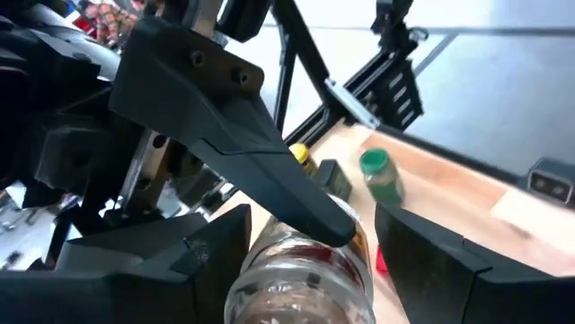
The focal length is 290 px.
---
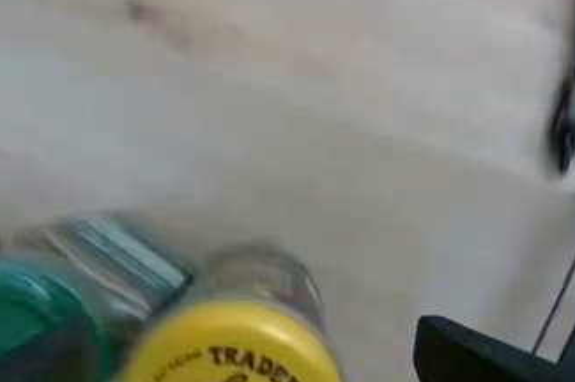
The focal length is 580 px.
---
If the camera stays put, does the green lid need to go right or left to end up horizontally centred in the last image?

right

